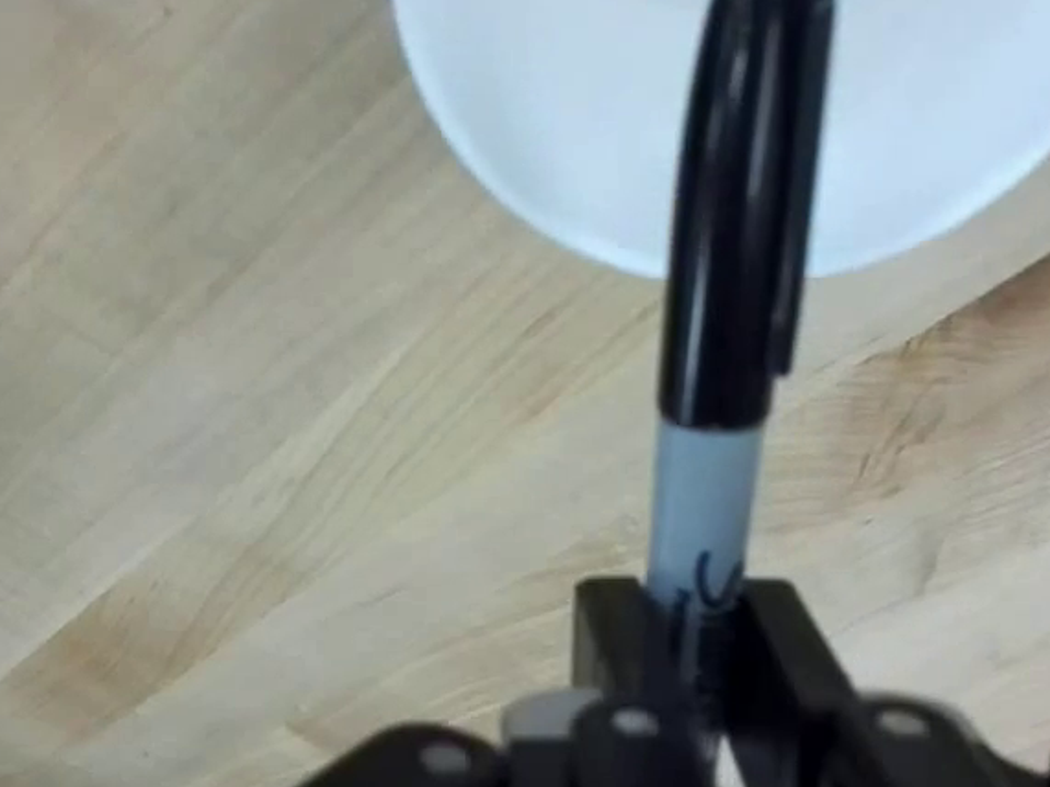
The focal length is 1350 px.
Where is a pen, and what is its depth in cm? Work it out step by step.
Position in the image: (756, 107)
Endpoints: (667, 313), (795, 328)
Size in the image = √((795 − 667)² + (328 − 313)²) = 129 px
Physical size ≈ 1.4 cm
Distance = focal length × physical size / size in the image = 1350 × 1.4 / 129 = 14.7 cm
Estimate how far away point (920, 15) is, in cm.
19.3
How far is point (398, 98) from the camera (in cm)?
29.4
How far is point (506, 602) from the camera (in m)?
0.418
